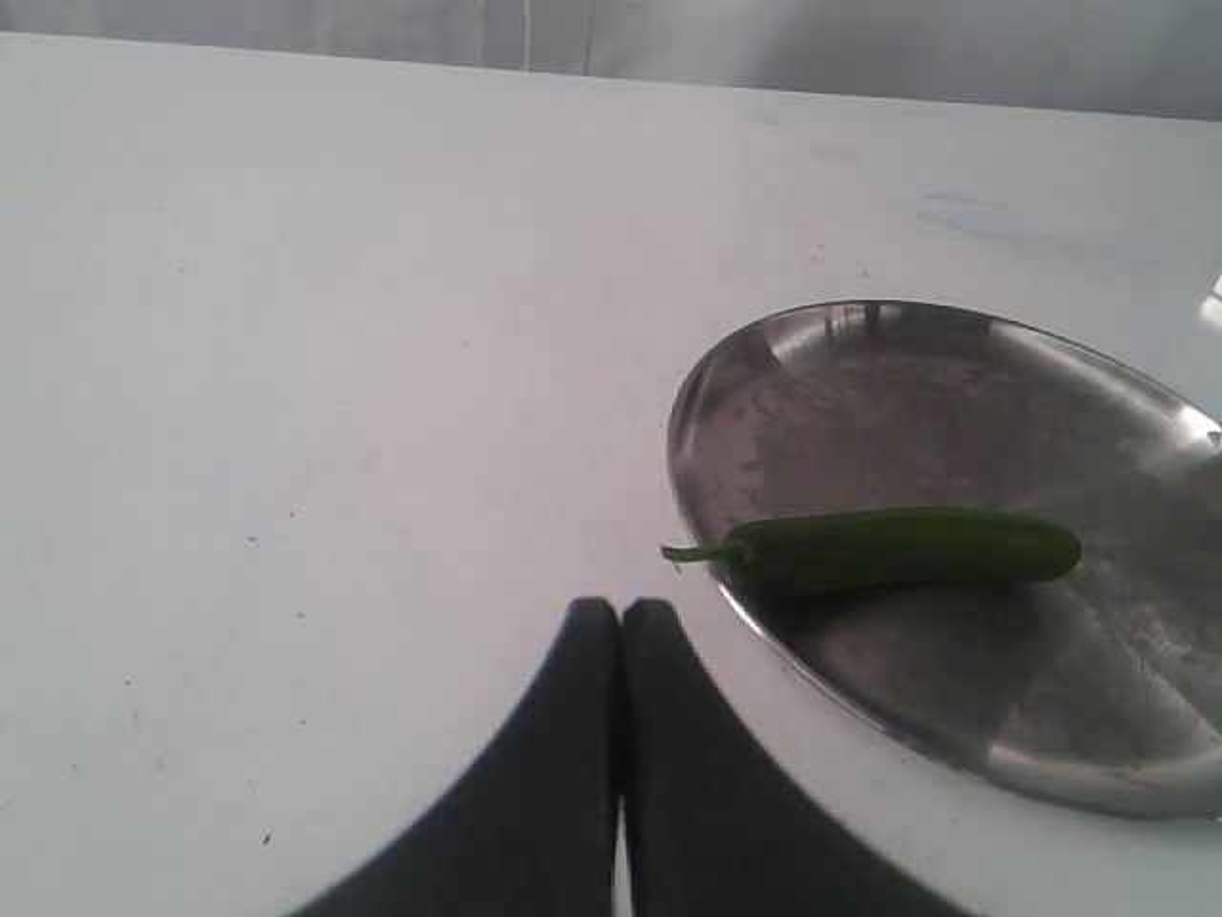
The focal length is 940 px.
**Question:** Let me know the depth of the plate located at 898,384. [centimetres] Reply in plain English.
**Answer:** Seen from the camera, the plate located at 898,384 lies at a depth of 41.6 cm.

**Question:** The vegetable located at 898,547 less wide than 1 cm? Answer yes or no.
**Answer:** No.

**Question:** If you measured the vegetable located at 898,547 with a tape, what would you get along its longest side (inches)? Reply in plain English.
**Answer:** At full length, the vegetable located at 898,547 measures close to 4.9 in.

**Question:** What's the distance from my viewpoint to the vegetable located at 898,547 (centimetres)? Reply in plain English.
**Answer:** From the viewpoint of this photo, the vegetable located at 898,547 is 30.2 cm away.

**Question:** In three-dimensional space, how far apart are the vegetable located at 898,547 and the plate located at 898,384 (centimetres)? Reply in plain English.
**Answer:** The Euclidean distance from the vegetable located at 898,547 to the plate located at 898,384 measures 13.2 cm.

